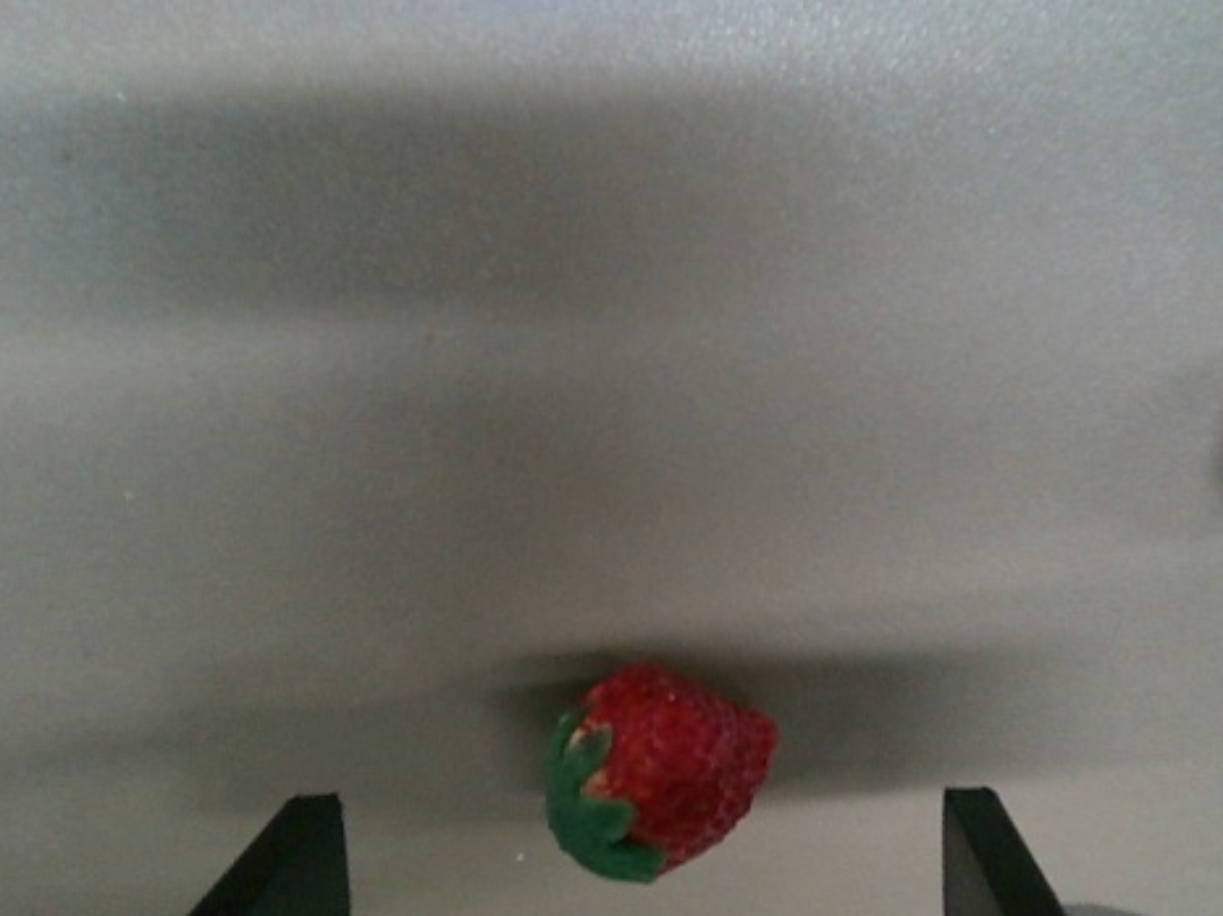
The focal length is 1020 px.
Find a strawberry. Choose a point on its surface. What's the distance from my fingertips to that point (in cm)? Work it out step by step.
Where the fingertips would meet: at (645, 807), depth ≈ 16.4 cm
Strawberry: at (662, 762), depth ≈ 14.8 cm
Ahead = object depth - fingertip depth = 14.8 - 16.4 = -1.6 cm
Right of the fingertips ≈ 0.3 cm
Down from the fingertips ≈ -1.2 cm
Straight-line distance = √(ahead² + right² + down²) = √((-1.6)² + 0.3² + (-1.2)²) = 2.0 cm
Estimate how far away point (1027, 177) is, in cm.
14.3
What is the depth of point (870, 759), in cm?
17.4
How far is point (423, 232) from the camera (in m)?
0.142
